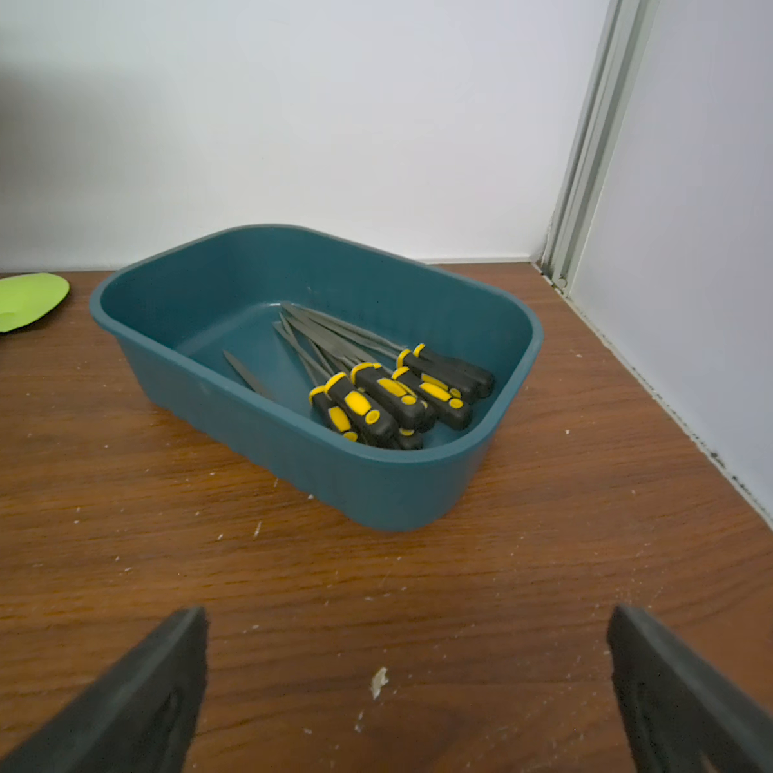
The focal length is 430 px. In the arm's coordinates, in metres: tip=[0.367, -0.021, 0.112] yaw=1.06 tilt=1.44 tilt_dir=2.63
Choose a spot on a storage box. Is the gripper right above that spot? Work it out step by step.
Storage box: at (336, 478)
Going straight down, the gripper lands: below the picture
Gap right in the picture ~ -0.029 m
Gap up in the picture ~ 0.103 m
Picture right, in the arm's axes = (cos(yaw), sin(yaw)) = (cos(1.06), sin(1.06)) = (0.489, 0.872)
Picture up, in the arm's axes = (-sin(yaw), cos(yaw)) = (-0.872, 0.489)
Move = gap right * picture right + gap up * picture up = -0.029 * (0.489, 0.872) + 0.103 * (-0.872, 0.489) = (-0.104, 0.025) m
New position = tip + move = (0.367, -0.021) + (-0.104, 0.025) = (0.263, 0.004) m
Length of the move = sqrt((-0.104)**2 + 0.025**2) = 0.107 m
Lined up (within 0.02 m)? 0.107 >= 0.02, so no
